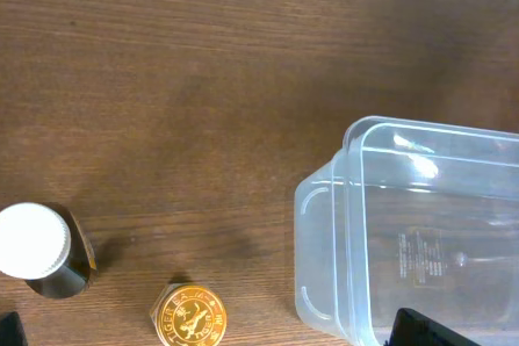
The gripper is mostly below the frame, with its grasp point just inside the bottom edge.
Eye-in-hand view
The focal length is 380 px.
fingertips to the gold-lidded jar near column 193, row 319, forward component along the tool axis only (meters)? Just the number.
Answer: 0.088
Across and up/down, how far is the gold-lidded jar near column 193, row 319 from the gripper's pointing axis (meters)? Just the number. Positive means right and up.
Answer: (-0.009, -0.081)
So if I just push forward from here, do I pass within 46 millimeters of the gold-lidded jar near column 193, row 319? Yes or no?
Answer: No.
